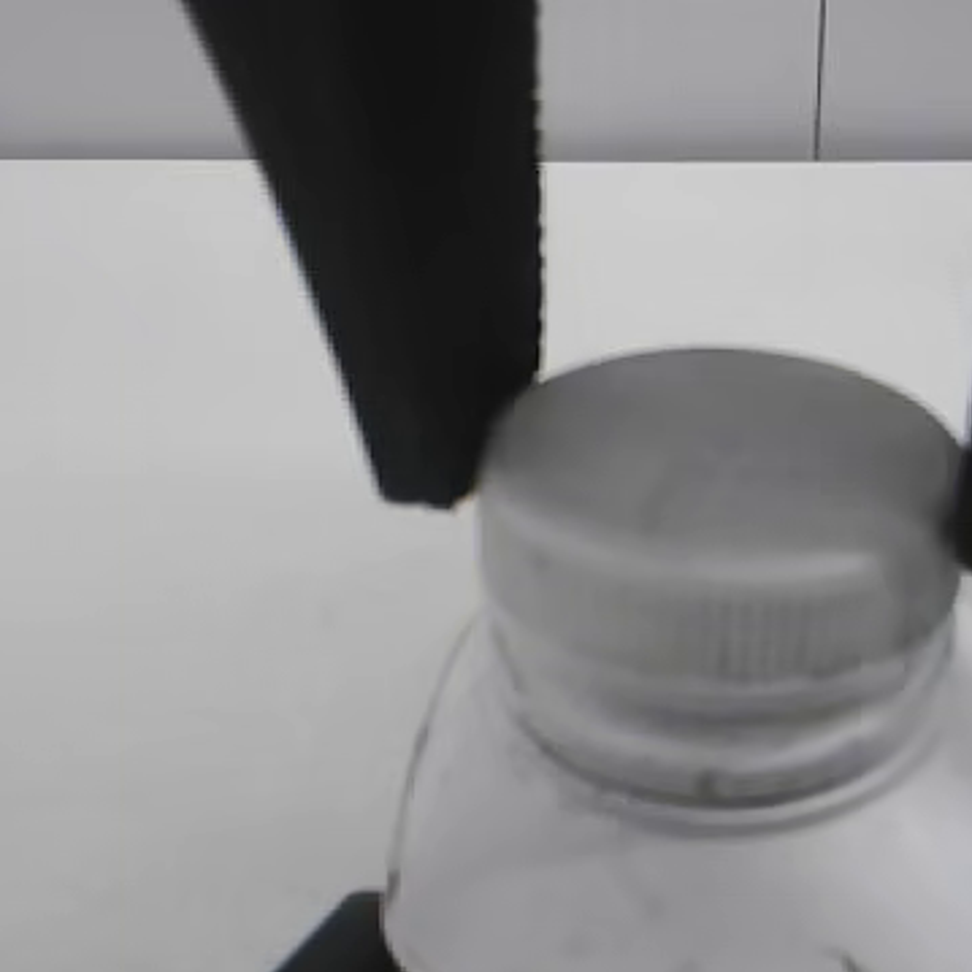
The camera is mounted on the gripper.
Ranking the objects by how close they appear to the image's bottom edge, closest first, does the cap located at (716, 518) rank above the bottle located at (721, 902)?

no

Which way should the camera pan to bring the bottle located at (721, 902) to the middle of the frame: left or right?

right

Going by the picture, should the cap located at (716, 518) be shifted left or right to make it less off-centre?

left

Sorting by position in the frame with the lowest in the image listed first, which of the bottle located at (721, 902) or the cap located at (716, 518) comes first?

the bottle

